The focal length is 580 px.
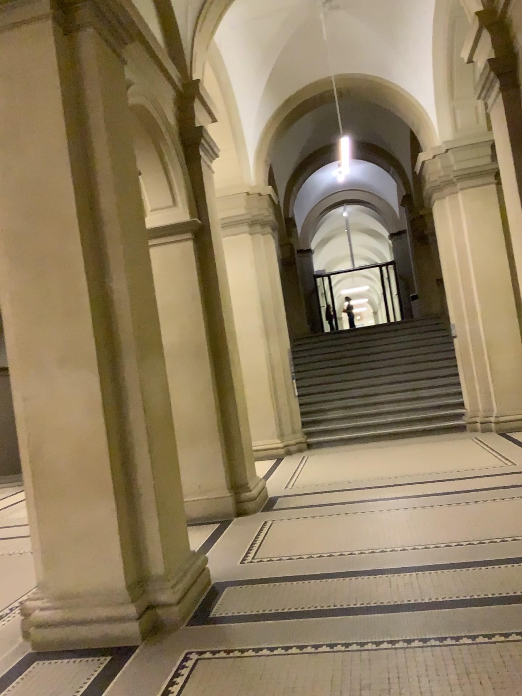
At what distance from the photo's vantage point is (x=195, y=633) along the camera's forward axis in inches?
132

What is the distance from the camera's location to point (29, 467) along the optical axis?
3.72 m

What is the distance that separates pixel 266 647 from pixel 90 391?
180 centimetres

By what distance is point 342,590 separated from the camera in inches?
146

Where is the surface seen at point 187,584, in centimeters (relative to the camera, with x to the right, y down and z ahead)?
(-47, 160, 380)

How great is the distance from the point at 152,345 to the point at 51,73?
6.12 feet

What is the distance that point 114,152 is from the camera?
13.1ft

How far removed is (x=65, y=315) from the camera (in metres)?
3.67

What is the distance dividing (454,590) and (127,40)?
14.7ft

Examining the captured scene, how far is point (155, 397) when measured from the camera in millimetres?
3863

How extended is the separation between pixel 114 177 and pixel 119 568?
255cm

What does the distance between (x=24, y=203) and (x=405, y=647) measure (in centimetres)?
342

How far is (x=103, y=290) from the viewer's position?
3795mm

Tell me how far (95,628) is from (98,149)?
9.92ft

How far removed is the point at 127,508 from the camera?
3723 mm

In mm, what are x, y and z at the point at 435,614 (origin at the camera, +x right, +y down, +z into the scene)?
(970, 1517, 3211)

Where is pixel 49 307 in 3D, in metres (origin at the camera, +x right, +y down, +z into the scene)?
(-1.34, -0.21, 3.69)

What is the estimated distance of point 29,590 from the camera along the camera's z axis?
385 cm
